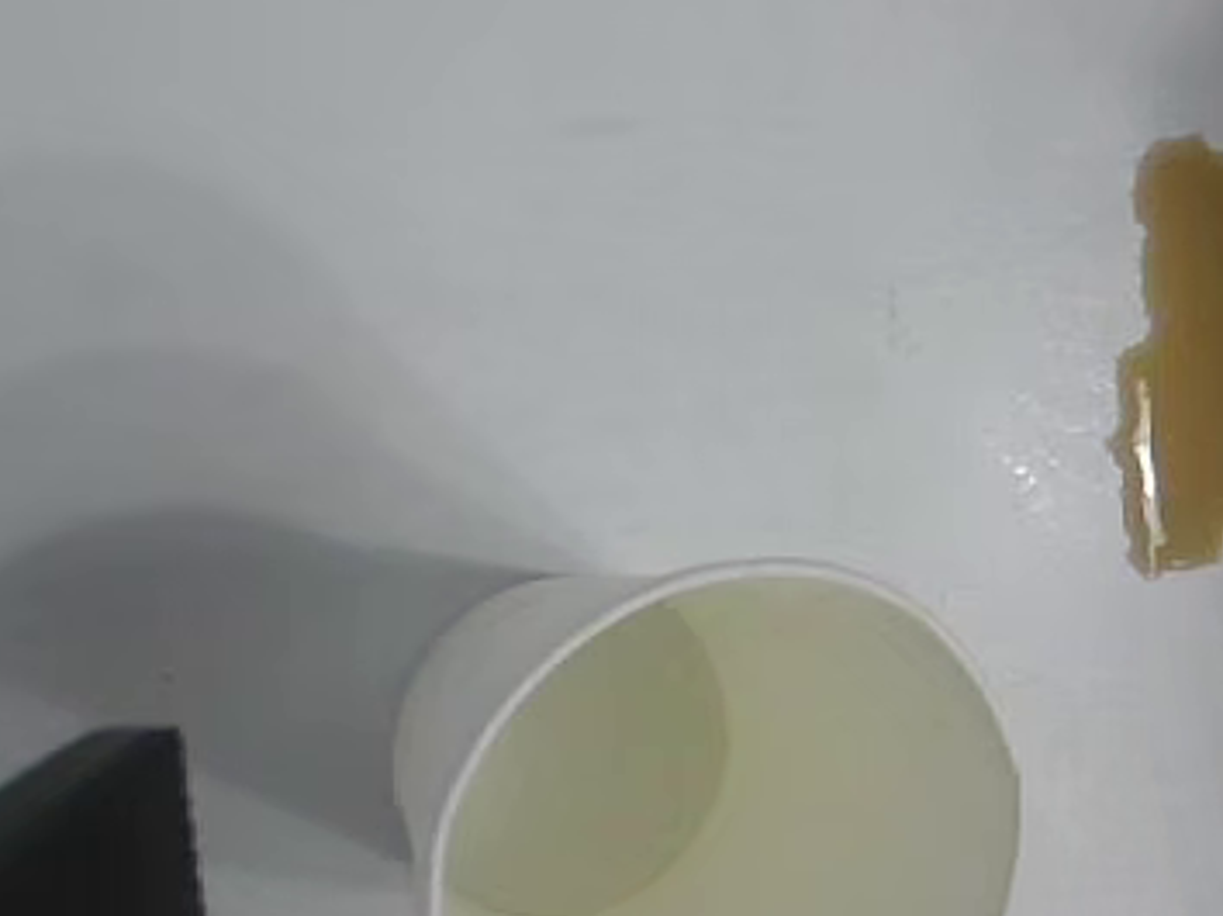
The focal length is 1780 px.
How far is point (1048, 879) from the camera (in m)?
0.299
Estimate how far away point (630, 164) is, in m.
0.266
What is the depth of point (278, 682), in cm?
24.6
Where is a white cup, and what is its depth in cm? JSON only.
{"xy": [713, 803], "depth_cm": 27.3}
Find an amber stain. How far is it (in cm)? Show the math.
Pixel: (1197, 437)
Opposite edges: (1185, 568), (1221, 155)
Size in the image = √((1221 - 1185)² + (568 - 155)²) = 415 px
Physical size ≈ 7.2 cm
Distance = focal length × physical size / size in the image = 1780 × 7.2 / 415 = 30.9 cm
